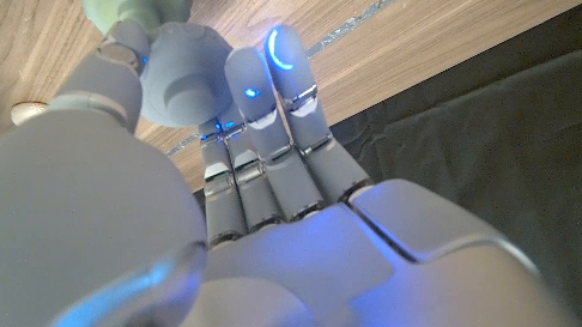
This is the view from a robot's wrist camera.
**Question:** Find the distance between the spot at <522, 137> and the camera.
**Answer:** Approximately 446 mm.

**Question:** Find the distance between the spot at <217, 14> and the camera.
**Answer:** Approximately 265 mm.

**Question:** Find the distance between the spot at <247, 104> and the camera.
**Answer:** Approximately 104 mm.

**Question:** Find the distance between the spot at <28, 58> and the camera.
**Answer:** Approximately 243 mm.

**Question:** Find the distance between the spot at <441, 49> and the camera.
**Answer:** Approximately 444 mm.

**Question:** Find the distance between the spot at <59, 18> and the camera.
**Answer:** Approximately 218 mm.

